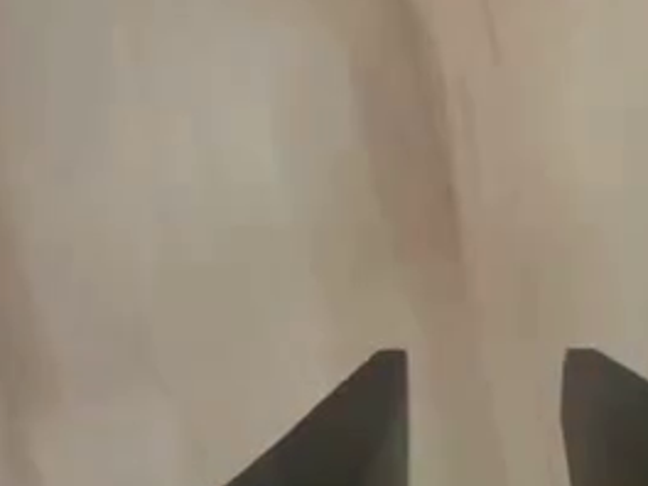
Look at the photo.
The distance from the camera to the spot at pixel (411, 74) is 0.23 meters.
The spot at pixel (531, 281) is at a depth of 0.23 meters.
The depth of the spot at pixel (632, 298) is 0.22 meters.
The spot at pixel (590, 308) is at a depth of 0.23 meters.
